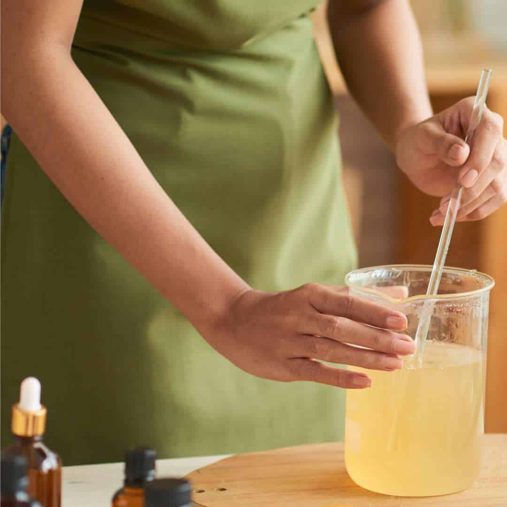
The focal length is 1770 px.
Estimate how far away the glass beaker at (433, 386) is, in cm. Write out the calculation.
Endpoints: (418, 264), (417, 497)
Actual span: about 17.1 cm
Apparent span = sqrt((418 - 417)^2 + (497 - 264)^2) = 233 px
Depth = focal length * actual span / apparent span = 1770 * 17.1 / 233 = 129.9 cm
